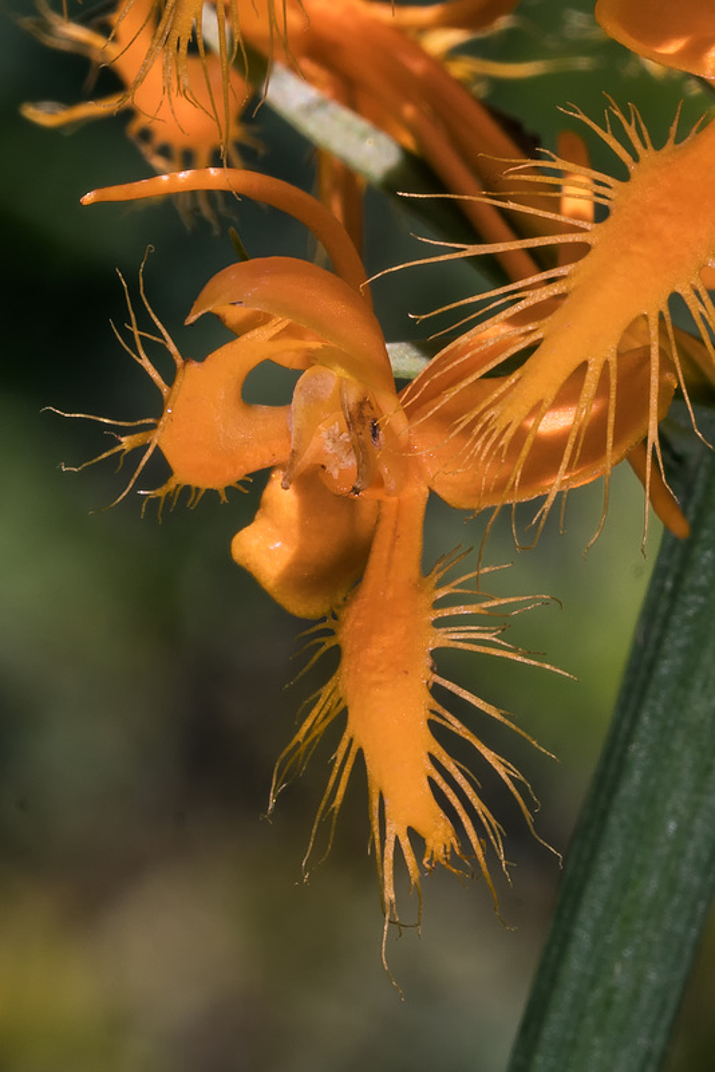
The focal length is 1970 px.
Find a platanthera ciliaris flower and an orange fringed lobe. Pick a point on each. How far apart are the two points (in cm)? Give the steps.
Platanthera ciliaris flower: at (342, 533), depth ~ 6.6 cm
Orange fringed lobe: at (409, 708), depth ~ 6.4 cm
Offset in the image plane ~ 0.6 cm
Depth offset = 6.6 - 6.4 = 0.2 cm
Straight-line distance = sqrt(offset in the image plane**2 + depth offset**2) = sqrt(0.6**2 + 0.2**2) = 0.6 cm
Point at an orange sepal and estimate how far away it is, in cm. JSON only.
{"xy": [540, 438], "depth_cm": 6.1}
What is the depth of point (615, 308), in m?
0.057
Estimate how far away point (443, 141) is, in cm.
7.3
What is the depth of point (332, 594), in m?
0.067
